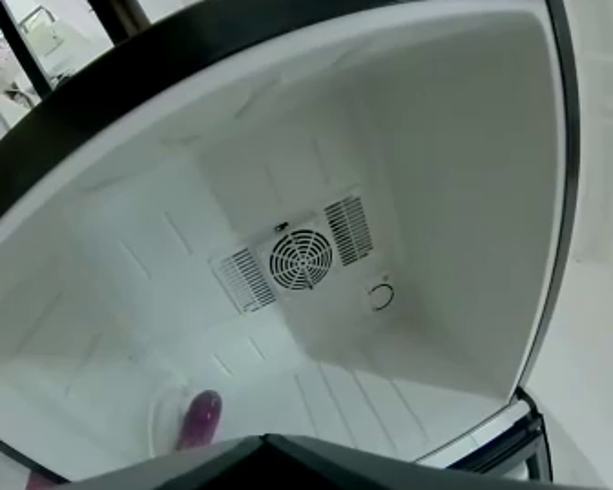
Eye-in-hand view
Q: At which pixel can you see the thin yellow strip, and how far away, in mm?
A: I can't find the thin yellow strip in this picture.
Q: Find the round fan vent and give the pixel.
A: (300, 261)
